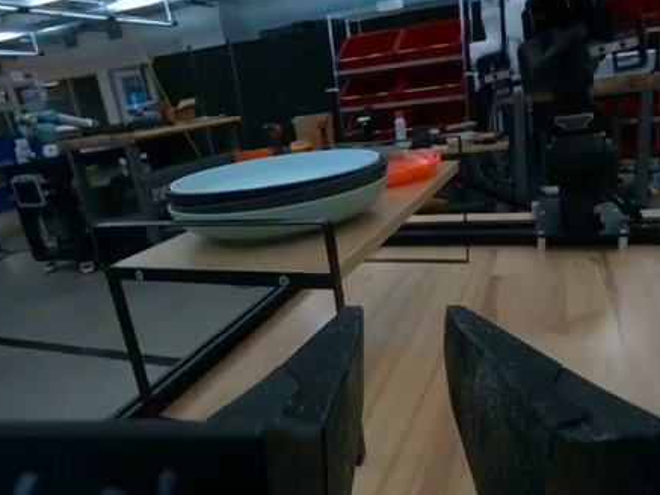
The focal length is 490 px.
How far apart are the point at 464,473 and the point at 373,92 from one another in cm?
357.4

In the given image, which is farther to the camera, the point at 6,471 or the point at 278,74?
the point at 278,74

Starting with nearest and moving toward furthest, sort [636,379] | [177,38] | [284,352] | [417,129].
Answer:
[636,379], [284,352], [417,129], [177,38]

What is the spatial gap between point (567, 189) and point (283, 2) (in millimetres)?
4737

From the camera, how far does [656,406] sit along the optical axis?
1.153 ft

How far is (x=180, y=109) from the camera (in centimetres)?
422.6

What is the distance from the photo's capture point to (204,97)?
4.421 metres

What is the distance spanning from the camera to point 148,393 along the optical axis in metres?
0.439

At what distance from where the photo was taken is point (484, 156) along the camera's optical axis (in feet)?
10.462

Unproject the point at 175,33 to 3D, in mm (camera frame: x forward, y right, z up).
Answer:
(5049, -1546, 2157)

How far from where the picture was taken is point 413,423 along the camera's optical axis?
1.255ft

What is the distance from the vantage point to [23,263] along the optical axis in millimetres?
4602

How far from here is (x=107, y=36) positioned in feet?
16.848

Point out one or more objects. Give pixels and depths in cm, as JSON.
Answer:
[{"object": "table", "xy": [568, 319], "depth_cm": 49.5}]

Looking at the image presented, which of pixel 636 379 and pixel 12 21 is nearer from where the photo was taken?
pixel 636 379

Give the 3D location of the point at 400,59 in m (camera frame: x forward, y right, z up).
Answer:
(3.431, 0.505, 1.331)

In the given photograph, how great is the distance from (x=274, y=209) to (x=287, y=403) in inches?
11.71

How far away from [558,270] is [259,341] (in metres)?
0.390
